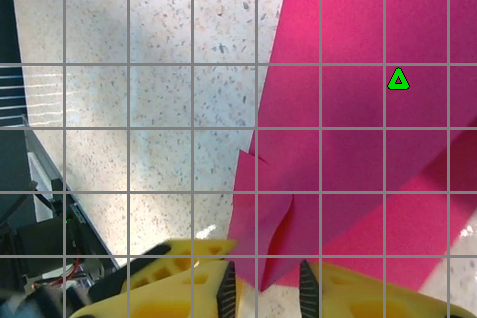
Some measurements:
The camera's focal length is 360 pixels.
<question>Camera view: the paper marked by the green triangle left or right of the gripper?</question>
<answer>Right</answer>
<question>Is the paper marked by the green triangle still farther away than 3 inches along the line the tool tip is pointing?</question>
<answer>Nope</answer>
